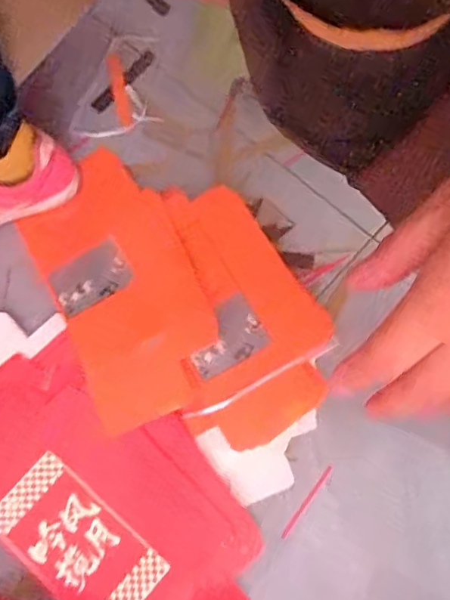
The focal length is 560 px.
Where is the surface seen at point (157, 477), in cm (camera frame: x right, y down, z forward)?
(-6.5, 17.2, 53.5)

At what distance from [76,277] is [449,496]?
45.1 centimetres

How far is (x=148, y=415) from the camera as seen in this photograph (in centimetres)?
53.6

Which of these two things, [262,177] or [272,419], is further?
[262,177]

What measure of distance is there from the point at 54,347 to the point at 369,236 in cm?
36.3

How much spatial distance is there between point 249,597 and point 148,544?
0.11m

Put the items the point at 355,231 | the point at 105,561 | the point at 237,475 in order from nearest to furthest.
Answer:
1. the point at 105,561
2. the point at 237,475
3. the point at 355,231

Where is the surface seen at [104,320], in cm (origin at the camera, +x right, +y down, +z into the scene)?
(-12.3, 2.1, 57.0)

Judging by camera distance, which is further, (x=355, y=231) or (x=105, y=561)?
(x=355, y=231)

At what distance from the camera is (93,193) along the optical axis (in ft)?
2.14

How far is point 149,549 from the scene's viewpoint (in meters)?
0.50

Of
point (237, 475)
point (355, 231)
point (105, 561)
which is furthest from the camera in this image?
point (355, 231)

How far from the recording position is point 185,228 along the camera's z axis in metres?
0.61

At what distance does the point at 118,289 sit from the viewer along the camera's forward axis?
59.0 cm

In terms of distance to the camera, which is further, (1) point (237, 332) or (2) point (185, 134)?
(2) point (185, 134)

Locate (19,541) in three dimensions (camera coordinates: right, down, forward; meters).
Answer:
(-0.190, 0.223, 0.498)

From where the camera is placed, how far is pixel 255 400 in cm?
55.3

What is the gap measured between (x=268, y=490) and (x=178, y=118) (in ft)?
1.44

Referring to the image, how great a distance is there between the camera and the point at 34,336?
0.59m

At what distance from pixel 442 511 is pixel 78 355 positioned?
1.328 ft

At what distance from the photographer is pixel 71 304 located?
0.58 m

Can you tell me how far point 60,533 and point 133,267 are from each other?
0.28 m

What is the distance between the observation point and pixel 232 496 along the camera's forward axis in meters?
0.54
